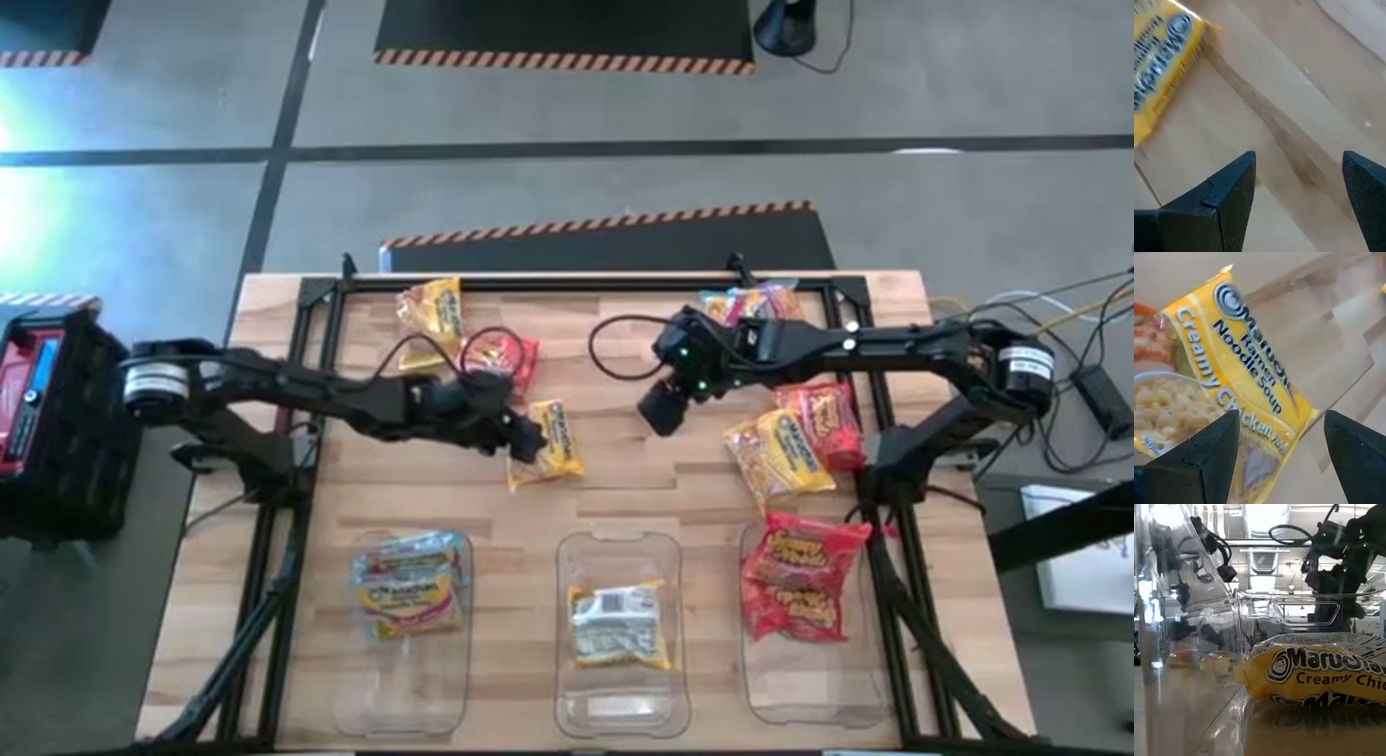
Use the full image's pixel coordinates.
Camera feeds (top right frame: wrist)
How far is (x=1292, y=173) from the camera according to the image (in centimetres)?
19.0

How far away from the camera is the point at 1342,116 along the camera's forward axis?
0.610 ft

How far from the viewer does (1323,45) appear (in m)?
0.20

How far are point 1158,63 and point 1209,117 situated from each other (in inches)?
2.45

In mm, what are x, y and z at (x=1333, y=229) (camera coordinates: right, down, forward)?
(58, 82, 175)

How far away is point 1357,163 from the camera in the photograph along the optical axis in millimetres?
87

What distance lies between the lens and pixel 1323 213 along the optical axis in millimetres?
178

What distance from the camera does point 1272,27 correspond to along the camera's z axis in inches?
8.48

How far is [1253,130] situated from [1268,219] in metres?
0.08

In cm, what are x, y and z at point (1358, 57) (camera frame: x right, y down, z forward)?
(8.6, -5.9, 18.9)

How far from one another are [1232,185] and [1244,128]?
0.448ft

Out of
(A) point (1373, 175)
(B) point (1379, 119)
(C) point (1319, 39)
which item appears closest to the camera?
(A) point (1373, 175)

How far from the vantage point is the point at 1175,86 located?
0.739 feet

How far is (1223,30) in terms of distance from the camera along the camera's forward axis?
22.9 cm

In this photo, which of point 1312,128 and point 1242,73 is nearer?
point 1312,128

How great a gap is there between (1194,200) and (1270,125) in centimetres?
14.2

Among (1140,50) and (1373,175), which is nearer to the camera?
(1373,175)
